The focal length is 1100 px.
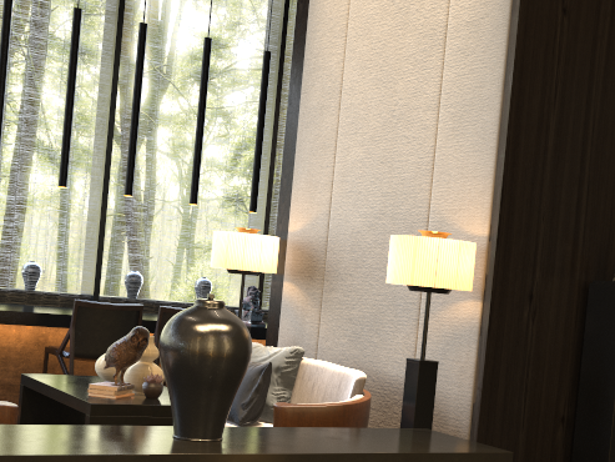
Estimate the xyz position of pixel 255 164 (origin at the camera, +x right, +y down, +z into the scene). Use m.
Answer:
(-0.40, -0.52, 8.82)

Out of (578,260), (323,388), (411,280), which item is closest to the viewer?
(411,280)

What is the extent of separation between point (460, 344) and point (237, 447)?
1620 mm

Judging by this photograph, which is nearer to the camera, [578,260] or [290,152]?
[578,260]

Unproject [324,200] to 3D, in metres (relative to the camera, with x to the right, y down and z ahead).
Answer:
(0.10, -0.17, 6.20)

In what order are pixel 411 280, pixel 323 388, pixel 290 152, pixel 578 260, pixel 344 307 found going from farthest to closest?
pixel 290 152, pixel 344 307, pixel 323 388, pixel 578 260, pixel 411 280

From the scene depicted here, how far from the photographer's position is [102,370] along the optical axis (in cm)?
509

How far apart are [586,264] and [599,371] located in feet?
1.68

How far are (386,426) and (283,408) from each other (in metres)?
0.87

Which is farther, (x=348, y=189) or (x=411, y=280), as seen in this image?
(x=348, y=189)

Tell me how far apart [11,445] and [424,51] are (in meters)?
2.99

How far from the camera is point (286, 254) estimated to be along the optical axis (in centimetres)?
654

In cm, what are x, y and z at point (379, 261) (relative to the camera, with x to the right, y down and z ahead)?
(37, 16, 563)

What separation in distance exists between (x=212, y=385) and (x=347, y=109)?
2.73 metres

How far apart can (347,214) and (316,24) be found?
1225 mm

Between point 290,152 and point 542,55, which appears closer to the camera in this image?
point 542,55

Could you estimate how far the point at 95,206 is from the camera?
31.4ft

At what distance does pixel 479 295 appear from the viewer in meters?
4.87

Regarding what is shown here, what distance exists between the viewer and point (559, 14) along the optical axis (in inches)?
194

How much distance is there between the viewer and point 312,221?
630cm

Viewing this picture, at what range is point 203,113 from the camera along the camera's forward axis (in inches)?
339

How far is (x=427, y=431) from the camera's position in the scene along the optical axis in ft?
14.6

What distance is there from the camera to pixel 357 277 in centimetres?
580
